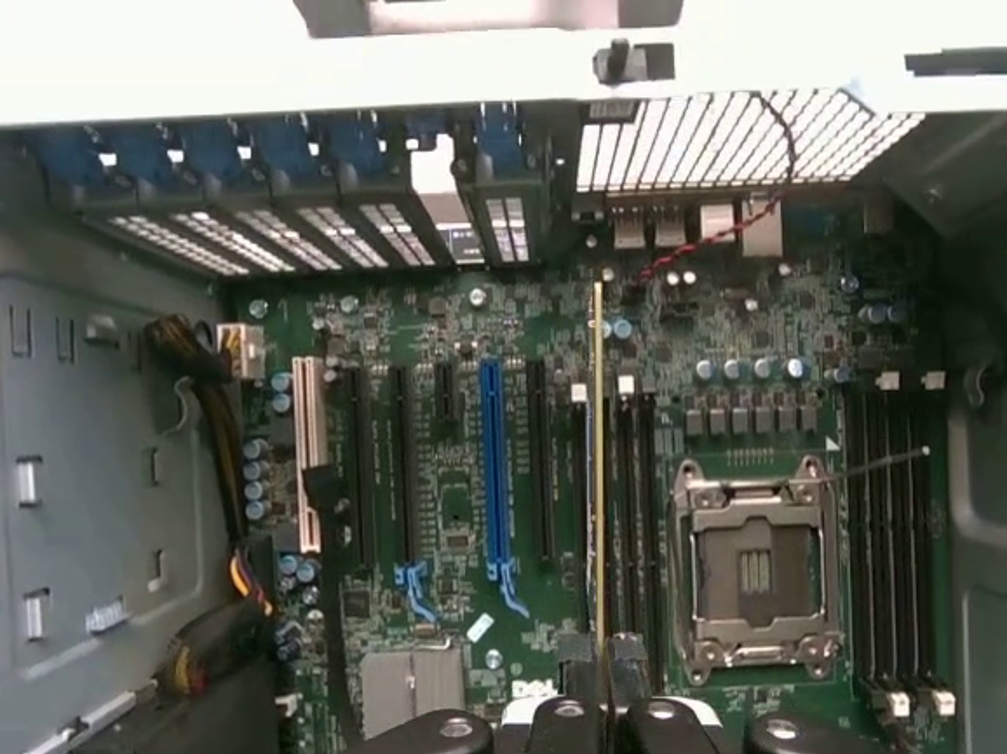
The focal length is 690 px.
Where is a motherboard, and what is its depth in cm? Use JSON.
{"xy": [772, 552], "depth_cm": 30.9}
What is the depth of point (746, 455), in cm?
31.2
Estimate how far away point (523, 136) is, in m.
0.200
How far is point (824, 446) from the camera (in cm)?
31.2
